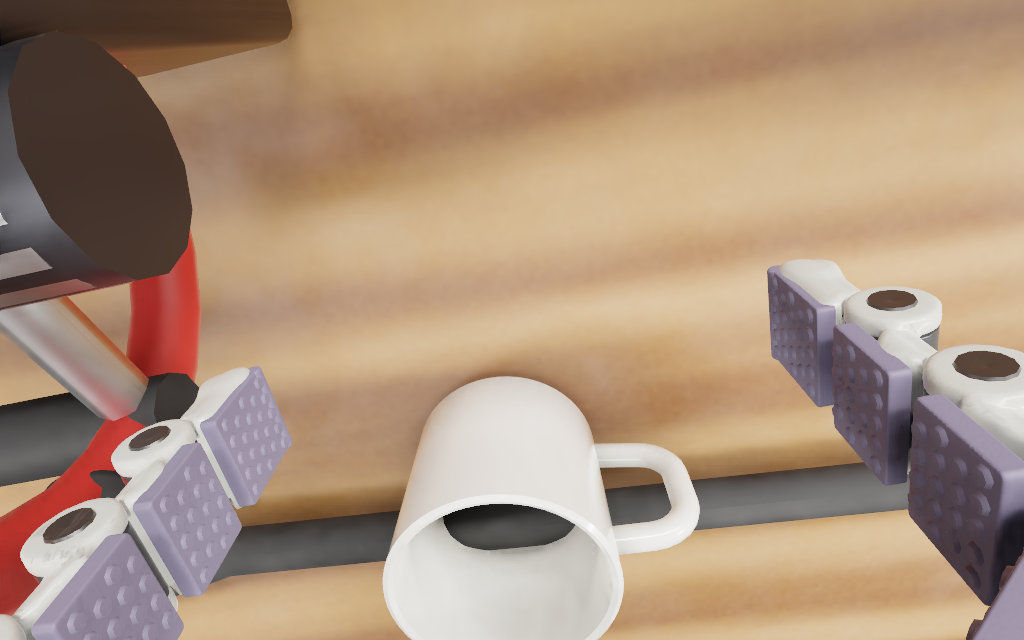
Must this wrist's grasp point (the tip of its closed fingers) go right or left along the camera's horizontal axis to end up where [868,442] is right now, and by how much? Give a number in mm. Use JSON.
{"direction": "right", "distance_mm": 58}

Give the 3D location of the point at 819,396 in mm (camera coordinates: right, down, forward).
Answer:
(60, 15, 125)

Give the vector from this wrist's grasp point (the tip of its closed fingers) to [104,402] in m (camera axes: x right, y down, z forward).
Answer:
(-0.098, 0.011, 0.004)

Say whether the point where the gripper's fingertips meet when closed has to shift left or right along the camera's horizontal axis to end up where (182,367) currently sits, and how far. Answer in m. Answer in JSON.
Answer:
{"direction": "left", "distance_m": 0.090}

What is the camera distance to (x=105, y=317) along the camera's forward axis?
0.294m

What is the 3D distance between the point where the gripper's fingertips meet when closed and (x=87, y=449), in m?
0.103

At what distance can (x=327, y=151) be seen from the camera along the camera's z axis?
26.2 centimetres

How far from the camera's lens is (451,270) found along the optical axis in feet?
0.929

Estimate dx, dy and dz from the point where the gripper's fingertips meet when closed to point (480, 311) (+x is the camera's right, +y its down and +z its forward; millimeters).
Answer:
(-15, -13, 142)

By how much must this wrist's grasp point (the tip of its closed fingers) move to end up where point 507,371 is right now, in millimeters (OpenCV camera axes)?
(-3, 15, 154)

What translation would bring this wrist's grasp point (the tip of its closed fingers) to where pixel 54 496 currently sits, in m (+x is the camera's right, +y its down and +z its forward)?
(-0.095, 0.028, -0.017)

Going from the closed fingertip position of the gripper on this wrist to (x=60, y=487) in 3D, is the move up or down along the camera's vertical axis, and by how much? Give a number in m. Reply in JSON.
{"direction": "down", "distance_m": 0.027}

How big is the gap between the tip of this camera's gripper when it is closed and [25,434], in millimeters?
125

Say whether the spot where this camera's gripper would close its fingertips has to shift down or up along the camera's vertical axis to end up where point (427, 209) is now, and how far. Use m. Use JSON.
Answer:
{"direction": "up", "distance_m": 0.056}

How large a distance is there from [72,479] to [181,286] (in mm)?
62

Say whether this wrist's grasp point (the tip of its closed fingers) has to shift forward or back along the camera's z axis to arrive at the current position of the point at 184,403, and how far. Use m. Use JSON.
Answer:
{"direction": "forward", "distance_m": 0.020}

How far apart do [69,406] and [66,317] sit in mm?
35

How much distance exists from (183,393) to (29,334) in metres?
0.041

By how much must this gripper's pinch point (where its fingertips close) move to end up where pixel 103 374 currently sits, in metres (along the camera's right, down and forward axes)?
(-0.096, 0.004, 0.000)

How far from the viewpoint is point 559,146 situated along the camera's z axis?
10.25 inches
